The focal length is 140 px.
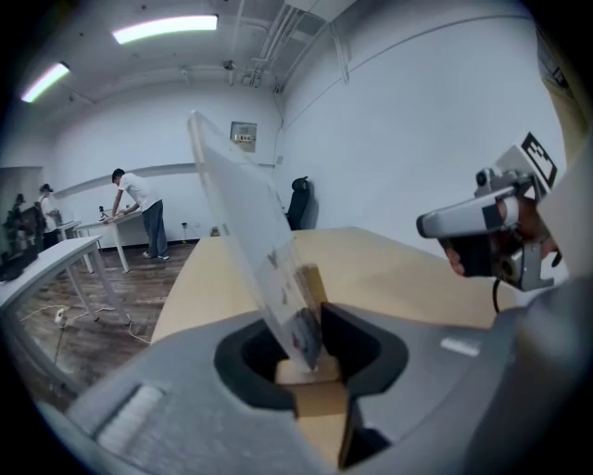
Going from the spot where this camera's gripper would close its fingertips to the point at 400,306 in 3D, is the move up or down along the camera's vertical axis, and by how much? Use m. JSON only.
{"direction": "down", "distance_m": 0.107}

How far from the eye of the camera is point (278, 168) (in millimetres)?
2407

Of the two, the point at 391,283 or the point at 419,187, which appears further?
the point at 419,187

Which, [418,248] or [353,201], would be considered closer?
[418,248]

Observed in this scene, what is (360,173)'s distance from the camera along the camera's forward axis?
0.93m

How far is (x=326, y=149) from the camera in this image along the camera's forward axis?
1236 mm

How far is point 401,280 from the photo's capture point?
35.4cm

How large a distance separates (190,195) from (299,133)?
81.77 inches

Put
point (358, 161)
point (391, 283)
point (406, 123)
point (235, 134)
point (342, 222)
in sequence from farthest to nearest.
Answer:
point (235, 134)
point (342, 222)
point (358, 161)
point (406, 123)
point (391, 283)

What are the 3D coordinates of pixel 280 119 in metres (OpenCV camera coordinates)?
(-0.431, -2.186, 2.168)

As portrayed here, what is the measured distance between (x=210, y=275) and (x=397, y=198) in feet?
3.09

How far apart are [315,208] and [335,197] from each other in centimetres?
35.2

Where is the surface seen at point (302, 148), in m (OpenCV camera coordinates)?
(-0.010, -1.128, 1.652)

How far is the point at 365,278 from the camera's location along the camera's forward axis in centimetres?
37.1

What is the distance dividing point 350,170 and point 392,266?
0.85 meters

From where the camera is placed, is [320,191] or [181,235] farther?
[181,235]

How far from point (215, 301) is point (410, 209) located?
0.91 meters

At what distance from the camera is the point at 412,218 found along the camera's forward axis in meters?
0.64

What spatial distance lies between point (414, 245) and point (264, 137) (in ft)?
8.93

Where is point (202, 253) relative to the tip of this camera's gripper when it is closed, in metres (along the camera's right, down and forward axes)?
(-0.379, 0.013, 0.340)

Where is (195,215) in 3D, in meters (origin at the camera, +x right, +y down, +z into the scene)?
(-1.943, -0.362, 2.167)

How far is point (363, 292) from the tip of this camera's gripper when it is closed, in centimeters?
26.1

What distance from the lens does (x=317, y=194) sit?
145.4 cm

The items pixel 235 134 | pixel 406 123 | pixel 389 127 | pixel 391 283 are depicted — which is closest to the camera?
pixel 391 283

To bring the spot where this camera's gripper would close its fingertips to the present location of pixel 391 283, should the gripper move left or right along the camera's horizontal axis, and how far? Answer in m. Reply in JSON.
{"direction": "right", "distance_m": 0.239}

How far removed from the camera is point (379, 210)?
831 millimetres

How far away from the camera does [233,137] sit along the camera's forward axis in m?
1.96
